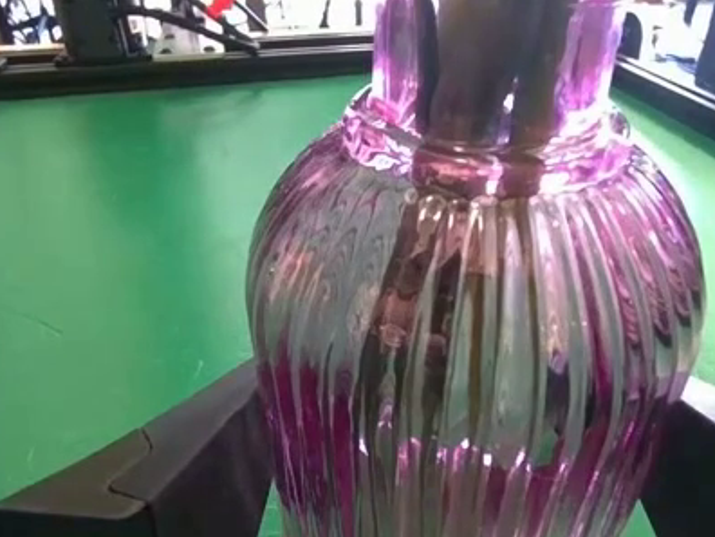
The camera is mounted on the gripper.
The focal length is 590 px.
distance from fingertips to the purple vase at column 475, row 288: 0.047 m
